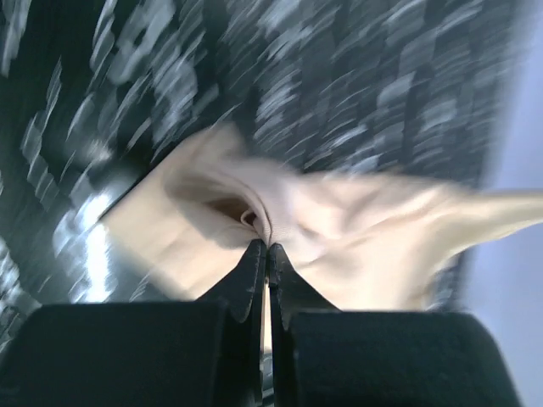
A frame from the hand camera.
Prompt: Which of the two, pixel 400,75 or pixel 193,141, is further from the camera?
Response: pixel 400,75

Prompt: I'd like the distance from the camera to pixel 50,203. I need it in cm.
Response: approximately 22.1 centimeters

Prompt: Work out how far pixel 504,342 is from the camera's viewpoint. I need it in cm.
Response: approximately 70.7 centimeters

Prompt: checking depth order, pixel 86,210 or pixel 375,222 nearer the camera?
Response: pixel 86,210

Prompt: the depth at pixel 384,47? I need it in cm.
Response: approximately 40.1 centimeters

Prompt: What distance is there between pixel 400,75 and pixel 384,47? I need it in cm.
Response: approximately 5.0 centimeters

Prompt: Could you tell me how far apart pixel 504,342 and pixel 50,203 really are? I need it in cm.
Response: approximately 86.5 centimeters

Prompt: Pixel 193,141 from pixel 375,222, distance? I need it in cm.
Response: approximately 26.7 centimeters

